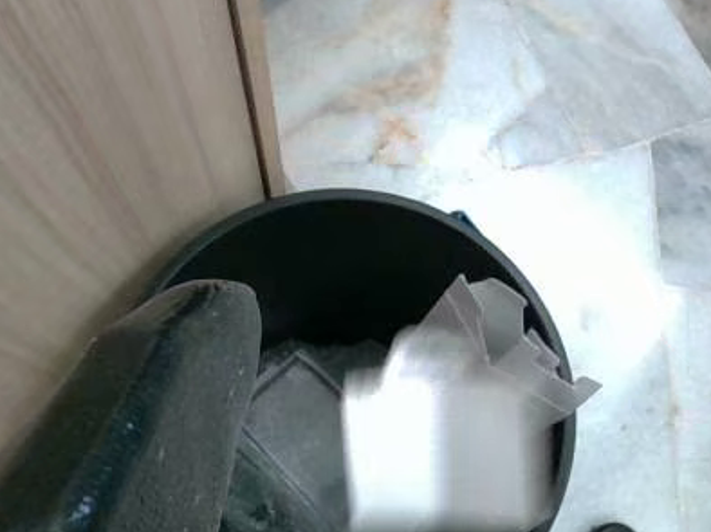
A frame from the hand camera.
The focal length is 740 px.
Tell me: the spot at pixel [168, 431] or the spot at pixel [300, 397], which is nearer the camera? The spot at pixel [168, 431] is nearer.
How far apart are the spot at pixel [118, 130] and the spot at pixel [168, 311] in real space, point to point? Roughly 31.0 cm.
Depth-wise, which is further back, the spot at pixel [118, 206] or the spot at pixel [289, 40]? The spot at pixel [289, 40] is more distant.
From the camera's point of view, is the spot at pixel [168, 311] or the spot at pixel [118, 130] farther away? The farther one is the spot at pixel [118, 130].
